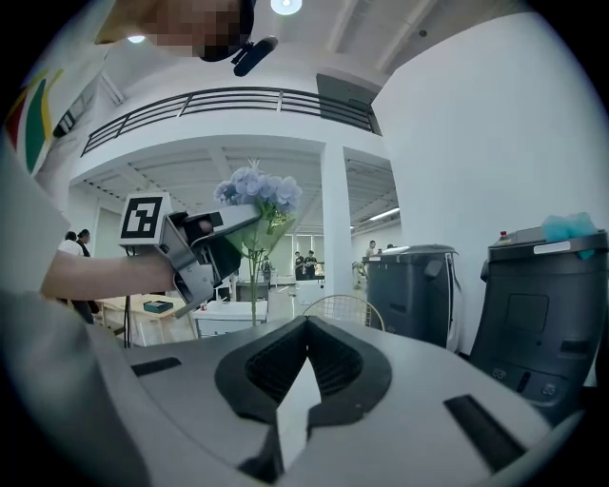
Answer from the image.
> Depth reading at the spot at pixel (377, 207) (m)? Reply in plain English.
The camera is 4.2 m from the spot at pixel (377, 207).
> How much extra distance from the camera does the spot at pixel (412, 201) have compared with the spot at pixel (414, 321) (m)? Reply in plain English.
0.8 m behind.
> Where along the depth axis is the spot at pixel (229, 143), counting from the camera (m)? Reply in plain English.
Roughly 1.4 m.
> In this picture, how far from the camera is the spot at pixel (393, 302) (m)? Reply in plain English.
About 0.8 m from the camera.
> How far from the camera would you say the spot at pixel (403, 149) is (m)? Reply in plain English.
I'd say 1.5 m.
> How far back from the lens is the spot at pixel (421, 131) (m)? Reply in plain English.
It's about 1.2 m away.
